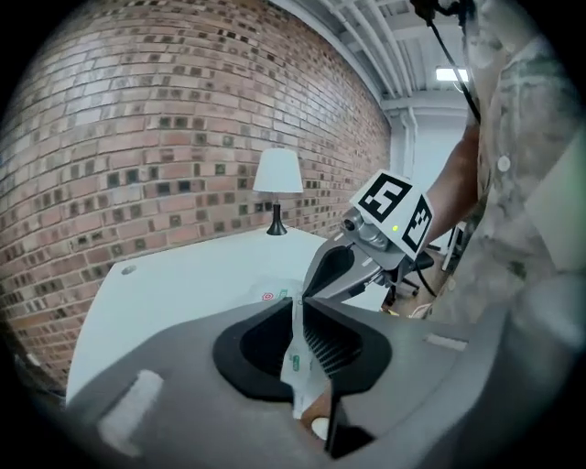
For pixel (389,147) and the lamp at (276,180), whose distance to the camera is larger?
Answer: pixel (389,147)
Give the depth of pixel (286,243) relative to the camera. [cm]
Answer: 53.3 centimeters
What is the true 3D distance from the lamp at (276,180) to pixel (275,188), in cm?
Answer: 3.0 centimeters
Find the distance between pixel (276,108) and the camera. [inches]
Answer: 21.8 inches
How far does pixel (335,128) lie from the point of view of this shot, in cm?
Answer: 89.1 centimeters
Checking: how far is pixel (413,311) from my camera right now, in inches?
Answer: 39.7 inches
